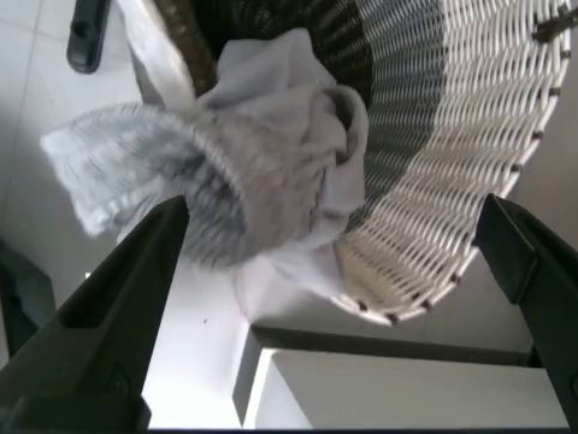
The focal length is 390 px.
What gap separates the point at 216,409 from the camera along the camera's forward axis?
74.6 cm

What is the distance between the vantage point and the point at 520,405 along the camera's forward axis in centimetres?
74.1

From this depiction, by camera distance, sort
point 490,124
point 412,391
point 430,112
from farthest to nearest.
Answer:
point 412,391, point 430,112, point 490,124

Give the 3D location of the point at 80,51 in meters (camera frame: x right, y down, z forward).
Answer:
(-0.301, -0.239, 0.565)

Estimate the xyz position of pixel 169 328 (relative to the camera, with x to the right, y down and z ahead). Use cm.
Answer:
(-21.3, 19.8, 69.7)

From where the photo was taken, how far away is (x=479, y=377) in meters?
0.795

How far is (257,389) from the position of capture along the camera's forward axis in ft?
2.163

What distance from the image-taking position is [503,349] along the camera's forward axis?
992mm

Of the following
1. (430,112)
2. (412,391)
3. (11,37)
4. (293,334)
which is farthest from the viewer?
(293,334)

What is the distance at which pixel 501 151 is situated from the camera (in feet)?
1.033

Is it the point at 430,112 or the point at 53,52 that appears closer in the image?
the point at 430,112

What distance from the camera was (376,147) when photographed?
498 millimetres

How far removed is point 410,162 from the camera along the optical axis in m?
0.427

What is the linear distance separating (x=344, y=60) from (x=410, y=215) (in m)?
0.277

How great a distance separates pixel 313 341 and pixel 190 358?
9.58 inches

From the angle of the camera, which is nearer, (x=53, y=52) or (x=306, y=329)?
(x=53, y=52)

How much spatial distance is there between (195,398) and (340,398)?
0.299 meters

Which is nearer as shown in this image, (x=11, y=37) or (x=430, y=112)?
(x=430, y=112)

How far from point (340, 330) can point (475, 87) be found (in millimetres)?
591

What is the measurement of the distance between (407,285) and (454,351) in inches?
29.30

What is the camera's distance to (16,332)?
600 millimetres

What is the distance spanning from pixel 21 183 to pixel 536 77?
0.661 meters

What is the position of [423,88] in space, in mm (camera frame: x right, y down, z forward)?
(150, -143, 425)
